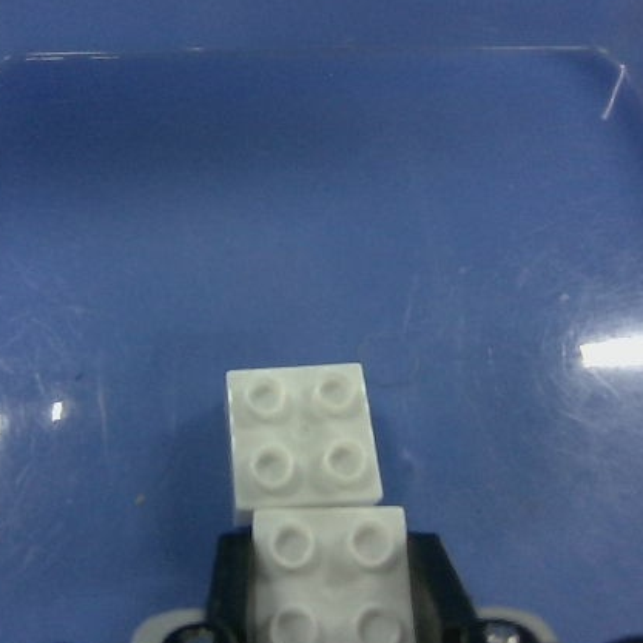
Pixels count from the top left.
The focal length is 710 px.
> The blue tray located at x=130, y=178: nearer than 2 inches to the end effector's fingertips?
no
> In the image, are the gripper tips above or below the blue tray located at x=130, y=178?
below
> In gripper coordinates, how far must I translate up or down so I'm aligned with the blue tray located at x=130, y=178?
up by 3.8 inches
